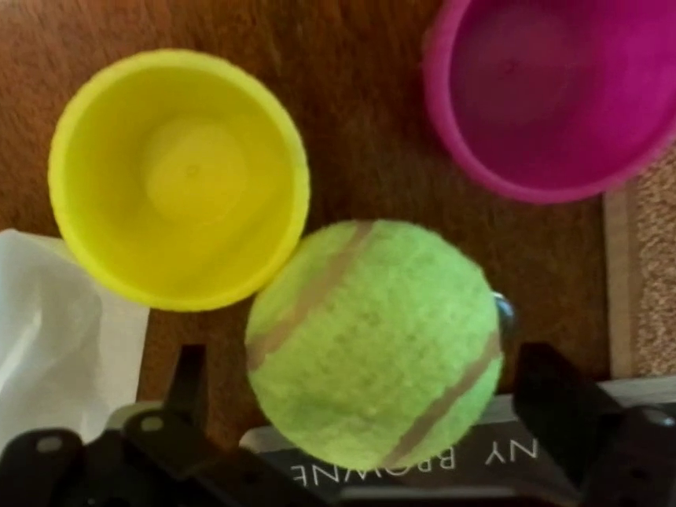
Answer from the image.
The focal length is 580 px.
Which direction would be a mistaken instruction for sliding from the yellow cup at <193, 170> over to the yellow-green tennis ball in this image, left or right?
Left.

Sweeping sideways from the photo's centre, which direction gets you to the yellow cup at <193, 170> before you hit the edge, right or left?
Left.

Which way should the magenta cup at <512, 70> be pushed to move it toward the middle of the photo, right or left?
Left.

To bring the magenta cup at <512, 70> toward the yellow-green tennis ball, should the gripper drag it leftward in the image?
Yes.

